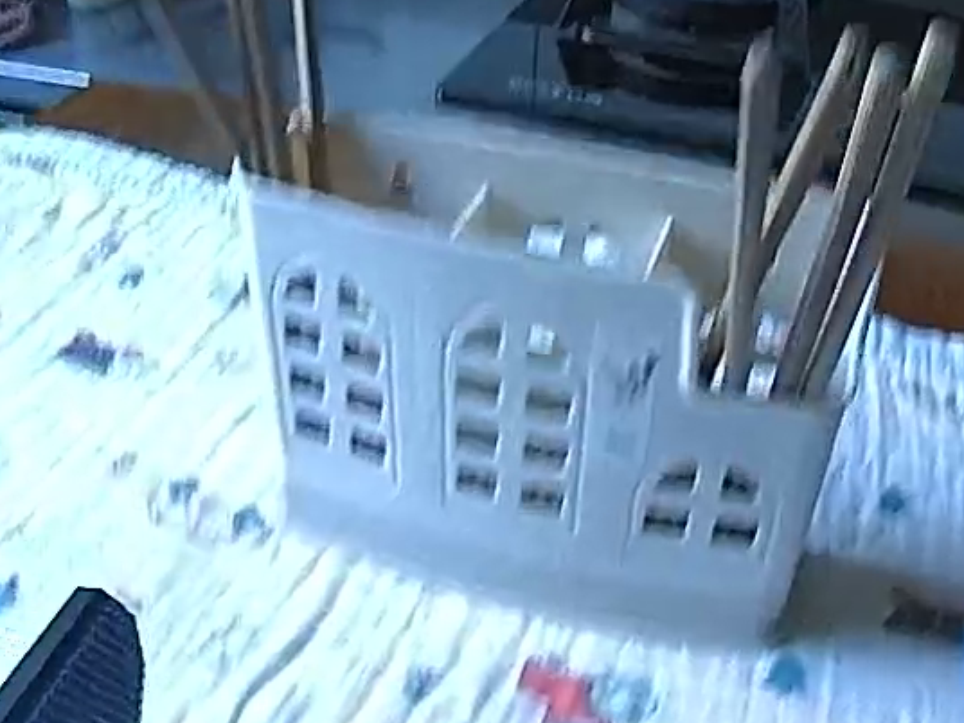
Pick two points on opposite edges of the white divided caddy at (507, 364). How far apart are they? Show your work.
Actual size ~ 17.9 cm
Opposite edges: (267, 322), (837, 424)
Size in the image = sqrt((837 - 267)**2 + (424 - 322)**2) = 579 px
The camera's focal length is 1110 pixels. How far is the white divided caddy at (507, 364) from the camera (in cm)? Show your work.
Depth = focal length * actual size / size in the image = 1110 * 17.9 / 579 = 34.3 cm
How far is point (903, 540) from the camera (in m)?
0.412
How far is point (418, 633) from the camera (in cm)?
36.1
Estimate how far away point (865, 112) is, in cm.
21.7
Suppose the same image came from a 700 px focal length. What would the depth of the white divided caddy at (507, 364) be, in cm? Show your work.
Depth = focal length * actual size / size in the image = 700 * 17.9 / 579 = 21.6 cm
